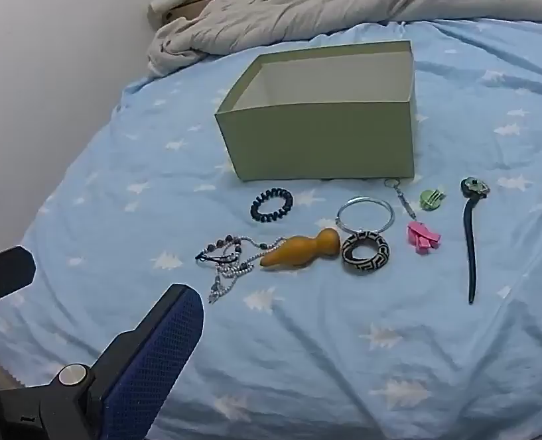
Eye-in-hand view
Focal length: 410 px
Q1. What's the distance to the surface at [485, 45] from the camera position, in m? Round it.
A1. 0.66 m

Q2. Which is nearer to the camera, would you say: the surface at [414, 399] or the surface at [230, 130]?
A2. the surface at [414, 399]

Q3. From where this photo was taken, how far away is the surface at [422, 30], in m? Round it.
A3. 0.79 m

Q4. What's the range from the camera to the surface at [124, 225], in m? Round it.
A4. 0.57 m

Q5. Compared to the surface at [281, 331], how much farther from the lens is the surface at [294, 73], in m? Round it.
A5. 0.24 m

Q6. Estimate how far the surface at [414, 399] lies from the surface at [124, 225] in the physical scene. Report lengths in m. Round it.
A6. 0.45 m

